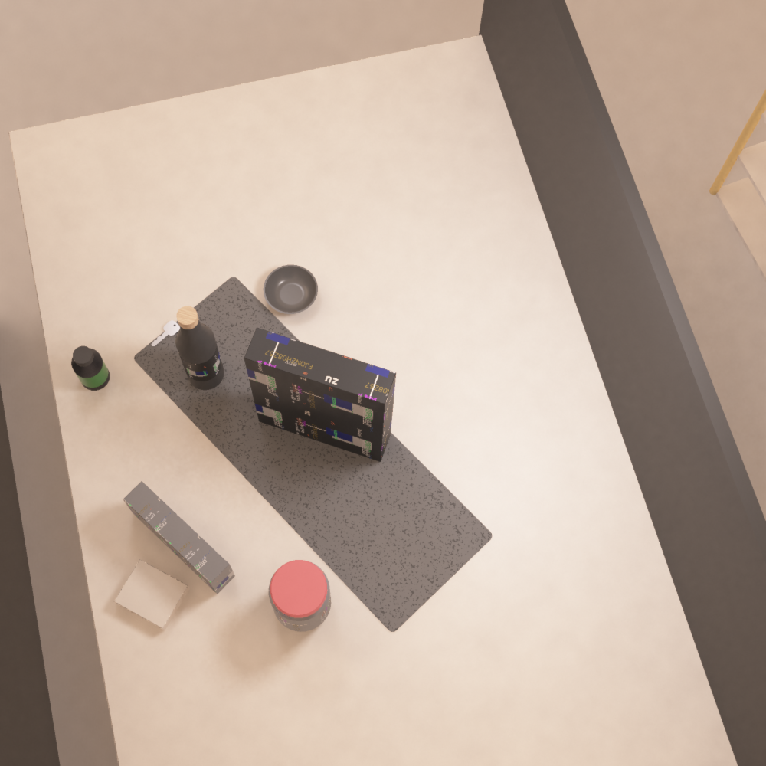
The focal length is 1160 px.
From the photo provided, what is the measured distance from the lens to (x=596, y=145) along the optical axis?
168.3 cm

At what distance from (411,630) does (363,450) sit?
0.943 feet

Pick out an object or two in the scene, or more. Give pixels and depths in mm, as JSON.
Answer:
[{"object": "key", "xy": [168, 332], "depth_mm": 1928}, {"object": "jar", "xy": [300, 595], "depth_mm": 1659}]

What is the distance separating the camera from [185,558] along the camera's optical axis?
171.1 centimetres

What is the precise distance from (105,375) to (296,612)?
0.518 m

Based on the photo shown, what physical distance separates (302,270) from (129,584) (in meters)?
0.587

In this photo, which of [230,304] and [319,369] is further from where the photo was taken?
[230,304]

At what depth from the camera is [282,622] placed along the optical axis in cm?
173.4

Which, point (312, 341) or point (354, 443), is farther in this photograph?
point (312, 341)

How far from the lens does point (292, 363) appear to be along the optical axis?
5.319 ft

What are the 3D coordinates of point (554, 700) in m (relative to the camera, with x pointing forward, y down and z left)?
(1.735, 0.474, -0.256)

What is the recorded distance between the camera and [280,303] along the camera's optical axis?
1.951 metres

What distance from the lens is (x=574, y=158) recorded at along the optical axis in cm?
179.5

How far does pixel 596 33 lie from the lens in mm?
3012

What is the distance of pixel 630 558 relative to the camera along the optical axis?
181.4cm

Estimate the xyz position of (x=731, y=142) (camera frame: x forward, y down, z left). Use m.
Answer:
(2.903, -0.600, -0.870)

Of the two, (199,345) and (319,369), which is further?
(199,345)

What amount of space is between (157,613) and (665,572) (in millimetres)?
782
